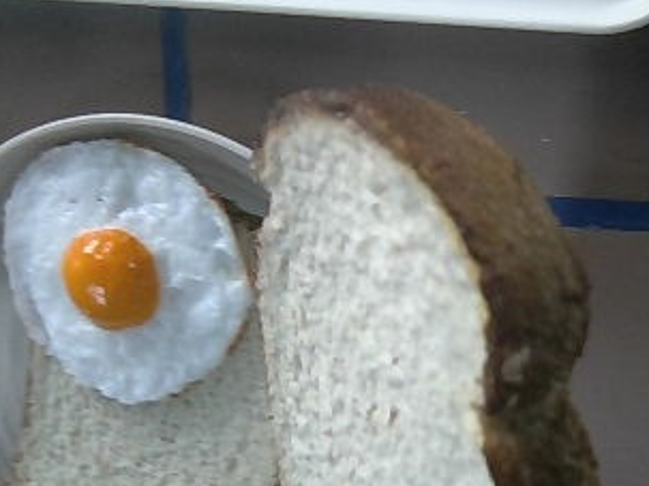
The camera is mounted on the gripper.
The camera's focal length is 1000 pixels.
Query: The bread @ (x=380, y=420) and the surface at (x=210, y=65): distance?
Result: 0.210m
Query: Determine whether the surface at (x=146, y=416) or the bread @ (x=380, y=420) is closer to the camera.
Result: The bread @ (x=380, y=420)
Query: Between the surface at (x=455, y=33) and the surface at (x=88, y=1), how far is it?
Result: 0.131m
Query: Guess how far the surface at (x=470, y=435) is from the lens.
Result: 0.151m
Query: Is the surface at (x=572, y=5) farther from the camera than the surface at (x=88, y=1), or is it the other way around?
Result: The surface at (x=88, y=1)
